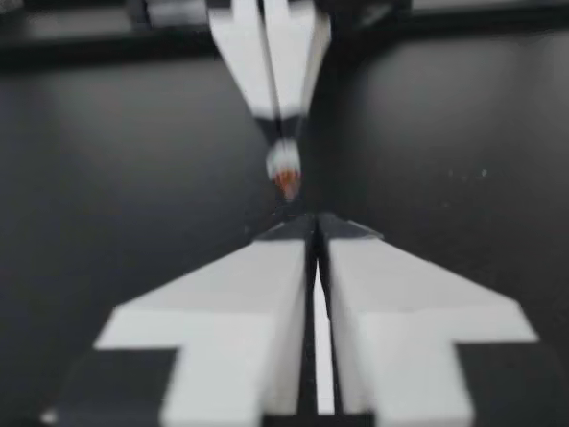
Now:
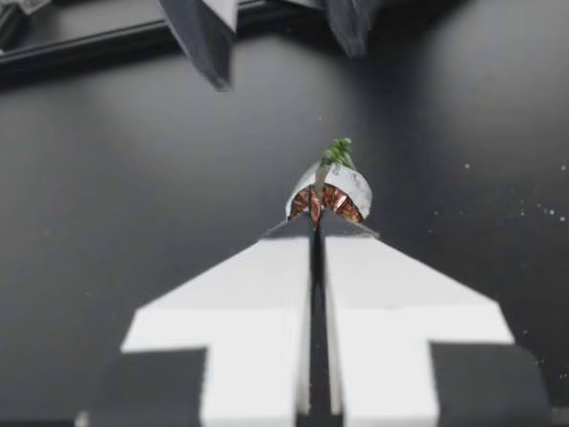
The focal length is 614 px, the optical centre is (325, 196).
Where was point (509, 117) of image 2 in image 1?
[414, 138]
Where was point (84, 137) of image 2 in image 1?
[52, 122]
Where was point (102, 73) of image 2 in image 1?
[69, 71]
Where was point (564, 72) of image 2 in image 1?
[459, 109]
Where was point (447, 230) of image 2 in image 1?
[359, 214]
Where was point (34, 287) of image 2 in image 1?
[3, 237]
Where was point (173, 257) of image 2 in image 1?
[131, 221]
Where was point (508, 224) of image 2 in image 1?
[405, 212]
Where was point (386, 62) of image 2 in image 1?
[321, 88]
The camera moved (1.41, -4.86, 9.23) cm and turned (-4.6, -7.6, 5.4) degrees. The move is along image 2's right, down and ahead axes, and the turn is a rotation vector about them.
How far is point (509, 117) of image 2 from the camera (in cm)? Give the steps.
Match in image 1: (414, 138)
Lens distortion: small
With the camera's turn undone = (414, 138) rotated by (4.6, 7.6, -5.4) degrees = (492, 73)
Disparity in y = 73 − 117 = -44 px
Pixels from centre = 73 − 196 = -123 px
Depth = (focal length × move down − pixels from centre × move ahead) ÷ disparity = (614 × (-4.86) − (-123) × 9.23) ÷ (-44) = (-2984.04 − (-1135.29)) ÷ (-44) = -1848.75 ÷ (-44) = 42.0 cm
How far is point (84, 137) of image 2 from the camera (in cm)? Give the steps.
Match in image 1: (52, 122)
Lens distortion: small
With the camera's turn undone = (52, 122) rotated by (4.6, 7.6, -5.4) degrees = (134, 98)
Disparity in x = 134 − 84 = 50 px
Pixels from centre = 134 − 325 = -191 px
Depth = (focal length × move right − pixels from centre × move ahead) ÷ disparity = (614 × 1.41 − (-191) × 9.23) ÷ 50 = (865.74 − (-1762.93)) ÷ 50 = 2628.67 ÷ 50 = 52.6 cm
